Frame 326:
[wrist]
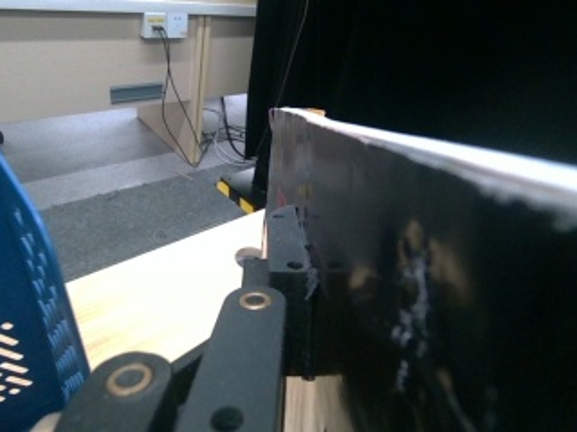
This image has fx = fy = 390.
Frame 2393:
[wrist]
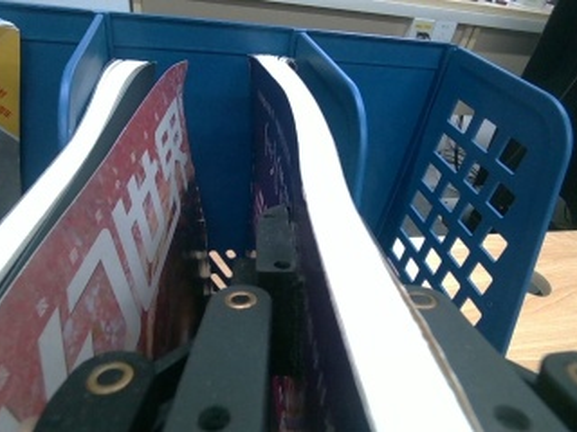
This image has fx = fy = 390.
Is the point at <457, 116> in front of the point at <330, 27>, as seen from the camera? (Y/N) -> Y.
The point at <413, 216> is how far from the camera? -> 0.23 m.
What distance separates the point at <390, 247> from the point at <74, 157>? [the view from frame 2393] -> 0.21 m.
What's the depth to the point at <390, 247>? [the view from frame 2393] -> 0.26 m.
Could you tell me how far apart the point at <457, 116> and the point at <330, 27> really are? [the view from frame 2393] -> 1.27 m.
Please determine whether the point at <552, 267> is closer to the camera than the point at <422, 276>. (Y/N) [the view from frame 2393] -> N.
